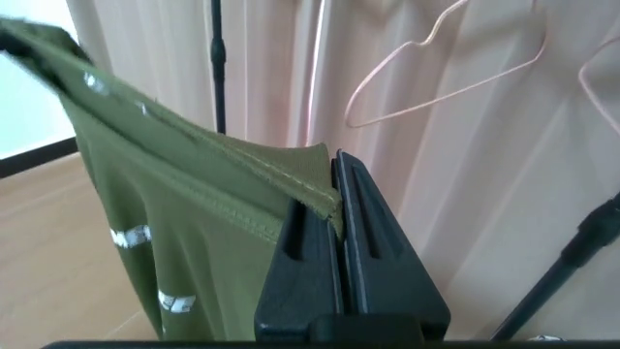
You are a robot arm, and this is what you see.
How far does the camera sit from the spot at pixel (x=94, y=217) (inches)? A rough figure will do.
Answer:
49 in or so.
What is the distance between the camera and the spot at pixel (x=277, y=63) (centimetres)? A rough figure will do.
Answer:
Its depth is about 68 cm.
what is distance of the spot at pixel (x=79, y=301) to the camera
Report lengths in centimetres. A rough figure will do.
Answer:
Close to 98 cm.
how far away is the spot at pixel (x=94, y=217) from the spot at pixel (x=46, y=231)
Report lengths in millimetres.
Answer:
The distance is about 162 mm.
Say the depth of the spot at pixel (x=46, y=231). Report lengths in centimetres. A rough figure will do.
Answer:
118 cm, roughly.
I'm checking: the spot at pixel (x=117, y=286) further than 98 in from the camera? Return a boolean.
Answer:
False
